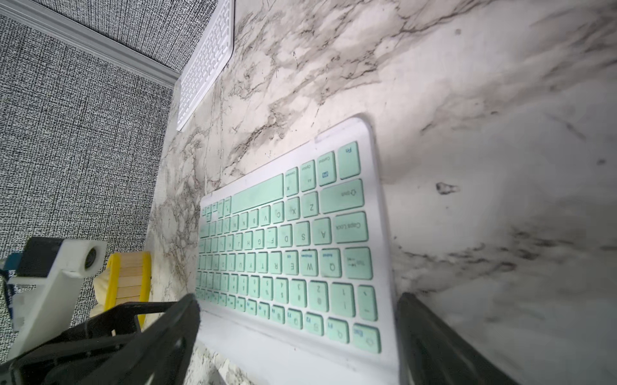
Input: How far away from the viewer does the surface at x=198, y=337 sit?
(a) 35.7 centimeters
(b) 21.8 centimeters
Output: b
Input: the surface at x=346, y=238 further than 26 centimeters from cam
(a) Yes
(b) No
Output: b
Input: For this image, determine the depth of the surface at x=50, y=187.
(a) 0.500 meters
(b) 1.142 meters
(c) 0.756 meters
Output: a
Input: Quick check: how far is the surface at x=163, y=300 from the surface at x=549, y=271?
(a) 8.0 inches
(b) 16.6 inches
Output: b
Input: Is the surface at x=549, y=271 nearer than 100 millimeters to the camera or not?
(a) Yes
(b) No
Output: a
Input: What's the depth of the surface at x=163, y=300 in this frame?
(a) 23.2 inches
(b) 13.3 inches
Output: b
